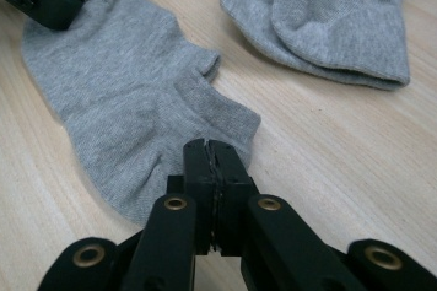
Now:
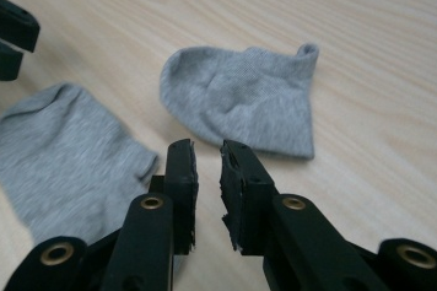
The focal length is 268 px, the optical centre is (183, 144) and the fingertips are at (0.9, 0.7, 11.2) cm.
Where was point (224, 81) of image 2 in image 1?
out of view
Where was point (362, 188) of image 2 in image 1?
out of view
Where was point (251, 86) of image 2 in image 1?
out of view
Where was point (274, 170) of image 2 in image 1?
[353, 98]
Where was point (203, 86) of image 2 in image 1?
[265, 1]
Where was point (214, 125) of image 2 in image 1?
[285, 39]
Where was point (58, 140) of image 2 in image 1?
[100, 36]
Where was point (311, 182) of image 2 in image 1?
[400, 113]
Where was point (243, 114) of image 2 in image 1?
[317, 32]
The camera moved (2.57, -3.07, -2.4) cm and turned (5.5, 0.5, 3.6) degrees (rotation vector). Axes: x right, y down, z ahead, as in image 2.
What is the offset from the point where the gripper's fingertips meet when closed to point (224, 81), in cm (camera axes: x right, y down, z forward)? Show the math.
Match in image 1: out of view, so can't triangulate
Depth ≈ 16.4 cm
Right of the camera = (x − centre x) × depth / focal length = (224 − 183) × 16.4 / 268 = 2.5 cm
Down from the camera = (y − centre y) × depth / focal length = (81 − 144) × 16.4 / 268 = -3.9 cm
From the fingertips = (right, down, depth) − fingertips = (2.5, -3.9, 16.4) − (0.9, 0.7, 11.2) = (1.6, -4.6, 5.2) cm
Between the fingers? no
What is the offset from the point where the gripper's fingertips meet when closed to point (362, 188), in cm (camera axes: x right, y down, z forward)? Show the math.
Match in image 1: out of view, so can't triangulate
Depth ≈ 14.4 cm
Right of the camera = (x − centre x) × depth / focal length = (362 − 183) × 14.4 / 268 = 9.6 cm
Down from the camera = (y − centre y) × depth / focal length = (188 − 144) × 14.4 / 268 = 2.4 cm
From the fingertips = (right, down, depth) − fingertips = (9.6, 2.4, 14.4) − (0.9, 0.7, 11.2) = (8.7, 1.7, 3.2) cm
Between the fingers? no
